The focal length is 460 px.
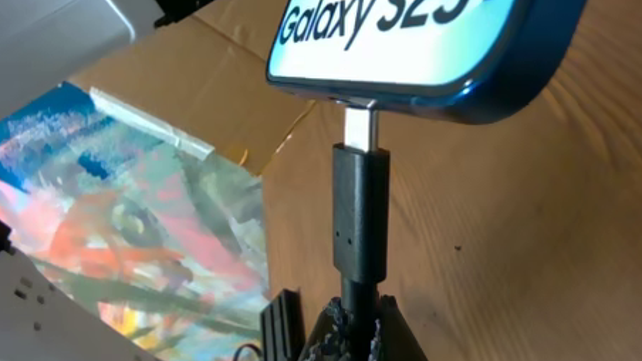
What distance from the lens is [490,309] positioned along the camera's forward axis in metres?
0.37

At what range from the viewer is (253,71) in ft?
2.65

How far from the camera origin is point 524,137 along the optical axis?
418 mm

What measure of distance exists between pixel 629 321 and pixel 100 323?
36.6cm

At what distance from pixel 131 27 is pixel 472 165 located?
0.35m

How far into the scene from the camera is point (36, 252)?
1.01 m

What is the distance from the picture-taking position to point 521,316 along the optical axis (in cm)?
34.7

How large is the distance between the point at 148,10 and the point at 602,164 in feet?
1.08

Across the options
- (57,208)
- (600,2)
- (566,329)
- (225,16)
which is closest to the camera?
(566,329)

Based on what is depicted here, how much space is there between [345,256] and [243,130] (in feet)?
2.66

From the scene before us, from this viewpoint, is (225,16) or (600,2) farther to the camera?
(225,16)

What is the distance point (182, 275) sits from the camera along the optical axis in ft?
3.65

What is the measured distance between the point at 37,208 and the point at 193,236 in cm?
30.6

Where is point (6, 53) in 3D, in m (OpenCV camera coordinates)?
(-0.132, -0.053, 0.199)

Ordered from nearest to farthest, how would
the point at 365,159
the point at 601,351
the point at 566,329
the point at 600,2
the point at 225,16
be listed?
the point at 365,159
the point at 601,351
the point at 566,329
the point at 600,2
the point at 225,16

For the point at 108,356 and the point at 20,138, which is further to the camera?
the point at 20,138

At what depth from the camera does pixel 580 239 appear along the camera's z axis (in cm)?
33.4

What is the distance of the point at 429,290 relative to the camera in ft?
1.43

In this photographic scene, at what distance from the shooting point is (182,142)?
0.88 meters

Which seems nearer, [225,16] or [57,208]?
[225,16]

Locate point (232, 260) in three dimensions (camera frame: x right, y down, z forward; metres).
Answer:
(-0.208, 0.189, 1.104)

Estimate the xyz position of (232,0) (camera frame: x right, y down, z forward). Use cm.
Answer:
(-13.9, -28.4, 73.1)

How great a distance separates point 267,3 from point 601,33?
50.6cm
